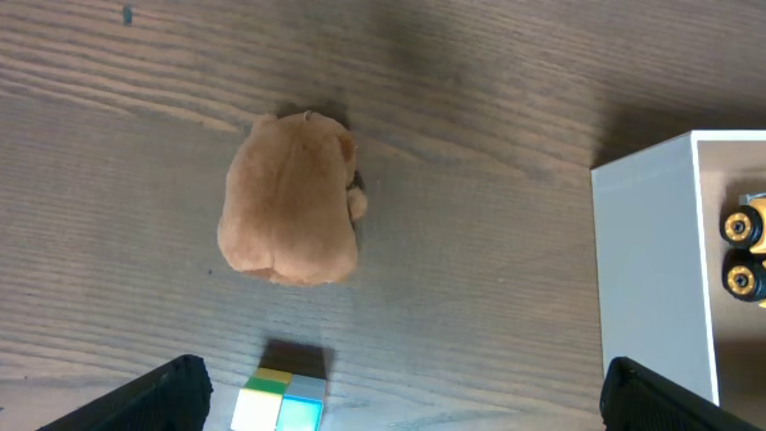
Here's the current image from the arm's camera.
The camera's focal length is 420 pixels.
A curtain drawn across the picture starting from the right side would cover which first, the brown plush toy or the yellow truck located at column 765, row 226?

The yellow truck.

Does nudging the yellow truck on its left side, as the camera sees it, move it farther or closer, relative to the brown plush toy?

Farther.

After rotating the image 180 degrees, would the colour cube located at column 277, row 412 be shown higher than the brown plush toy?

Yes.

